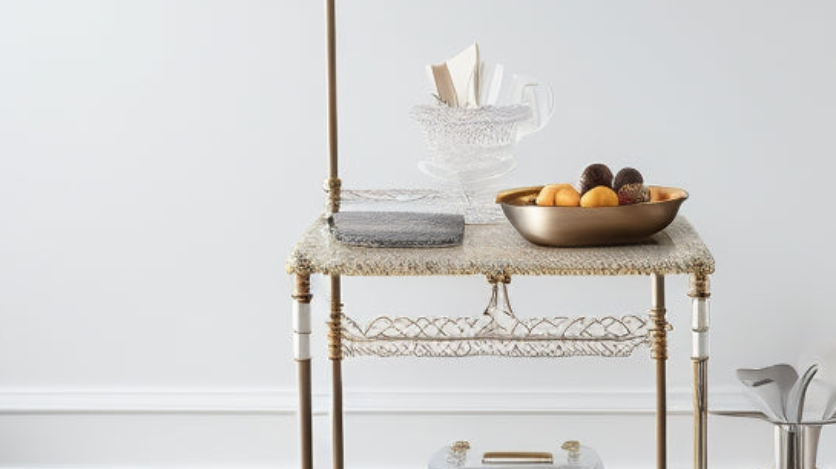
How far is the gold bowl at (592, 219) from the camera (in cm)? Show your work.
Edges: (497, 203), (686, 202)
Real size ~ 30.7 cm
Size in pixels = sqrt((686 - 497)**2 + (203 - 202)**2) = 189 px
Focal length ~ 1470 px
Distance from the camera = focal length * real size / size in pixels = 1470 * 30.7 / 189 = 238.8 cm
